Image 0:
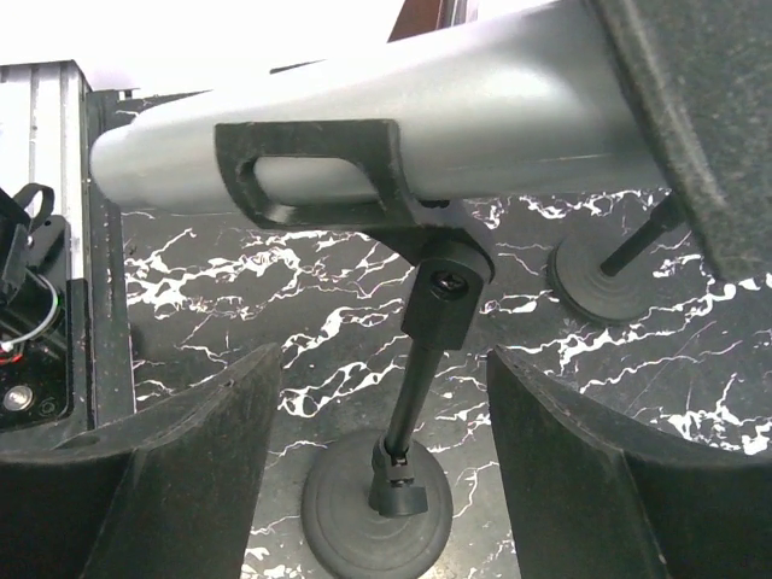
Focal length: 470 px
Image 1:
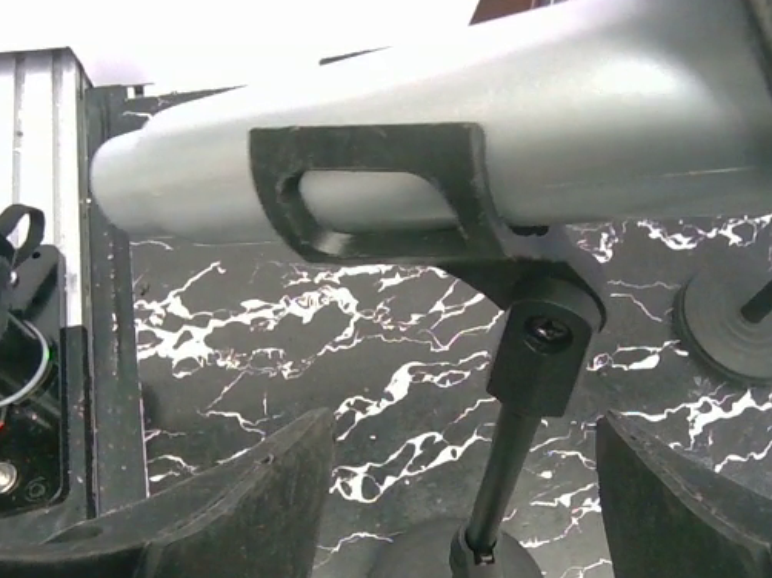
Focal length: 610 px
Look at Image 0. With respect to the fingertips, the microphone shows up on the right side of the frame.
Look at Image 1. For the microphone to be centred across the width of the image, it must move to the left.
